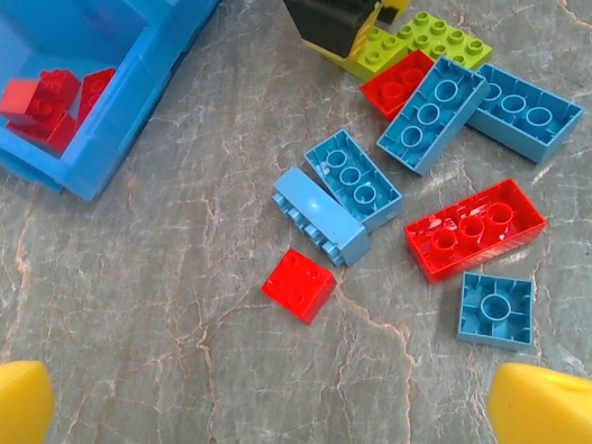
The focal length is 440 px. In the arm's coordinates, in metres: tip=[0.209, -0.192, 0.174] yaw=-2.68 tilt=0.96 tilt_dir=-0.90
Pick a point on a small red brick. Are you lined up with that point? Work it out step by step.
Small red brick: pixel (299, 283)
Where the gripper would land if it went straight down: (361, 421)
Gap right in the picture ≈ -0.027 m
Gap up in the picture ≈ 0.072 m
Picture right, in the arm's axes = (cos(yaw), sin(yaw)) = (cos(-2.68), sin(-2.68)) = (-0.895, -0.445)
Picture up, in the arm's axes = (-sin(yaw), cos(yaw)) = (0.445, -0.895)
Move = gap right × picture right + gap up × picture up = -0.027 × (-0.895, -0.445) + 0.072 × (0.445, -0.895) = (0.056, -0.052) m
Target = tip + move = (0.209, -0.192) + (0.056, -0.052) = (0.265, -0.244) m
Length of the move = √(0.056² + (-0.052)²) = 0.076 m
Lined up (within 0.02 m)? 0.076 ≥ 0.02, so no
